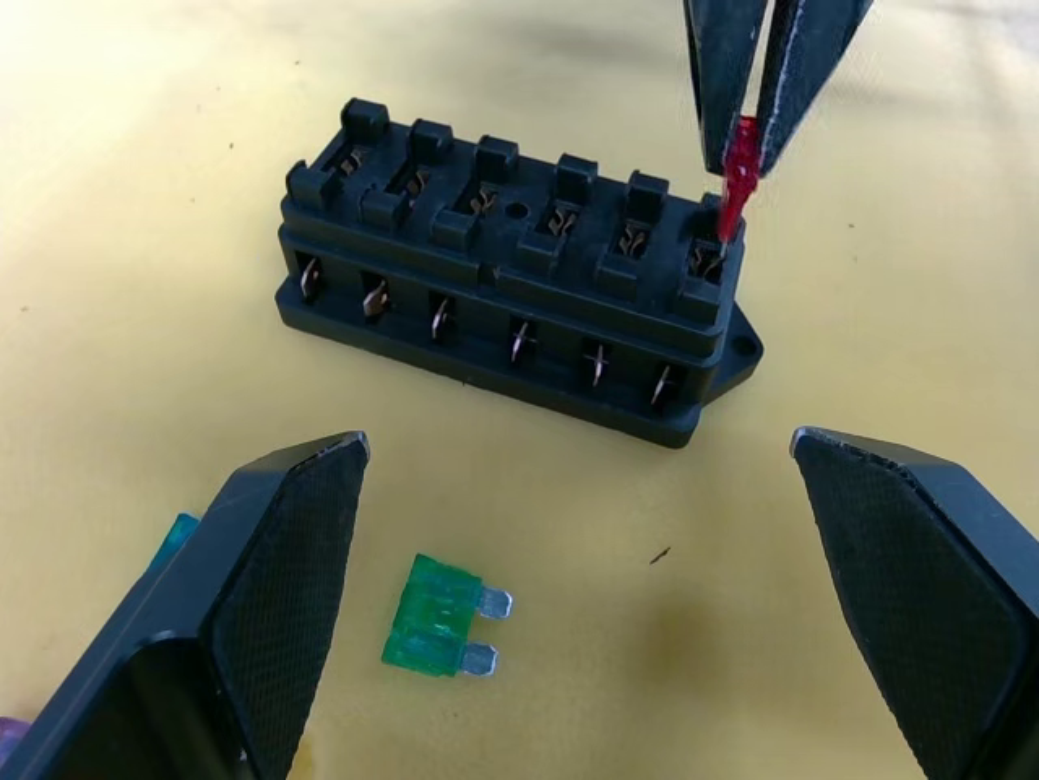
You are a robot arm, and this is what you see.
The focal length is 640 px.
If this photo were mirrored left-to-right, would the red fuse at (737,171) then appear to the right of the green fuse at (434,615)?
No.
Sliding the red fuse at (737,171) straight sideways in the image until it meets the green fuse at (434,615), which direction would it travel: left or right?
Left.
